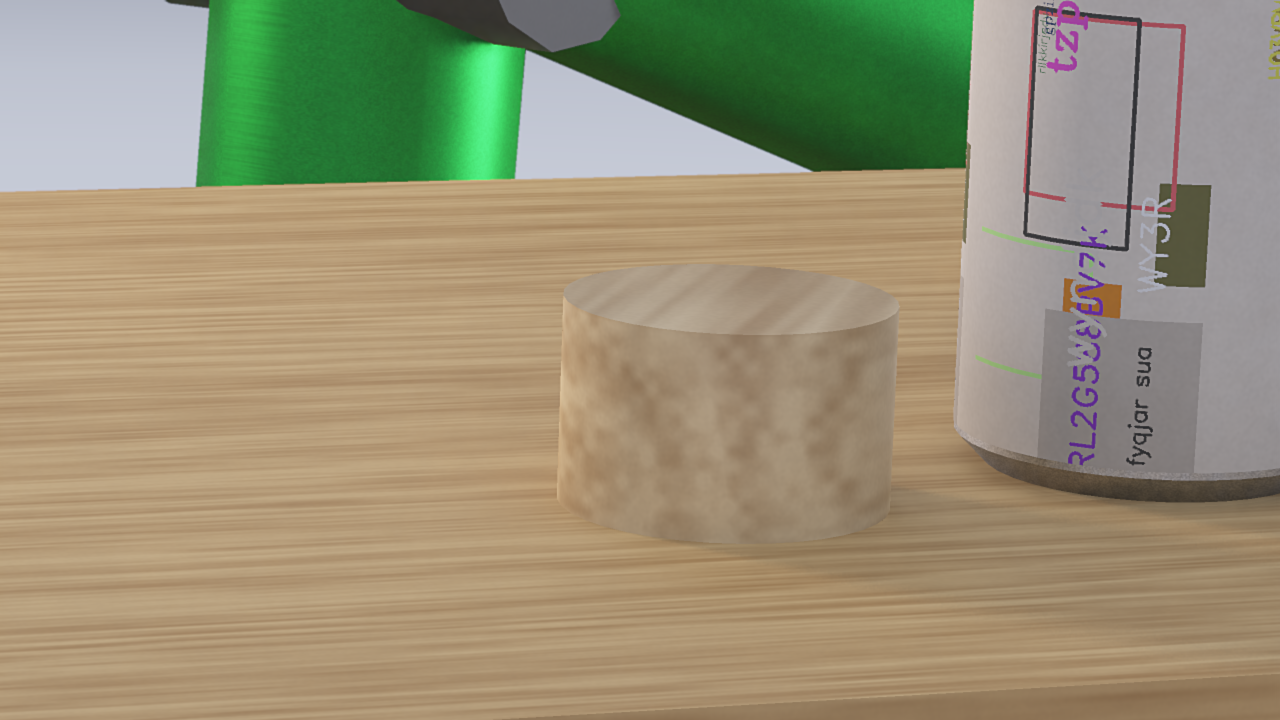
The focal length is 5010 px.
Between the spot at <543, 442> and the spot at <211, 649>, the one that comes first in depth is the spot at <211, 649>.
Measured from the camera, the cylinder near <727, 403> is 24.6 inches away.
Between the spot at <453, 35> and the spot at <61, 550>, the one lying at greater depth is the spot at <453, 35>.
The camera is separated from the spot at <1020, 511> by 25.6 inches.
In the comparison between the spot at <903, 74> and the spot at <574, 520>, the closer to the camera is the spot at <574, 520>.
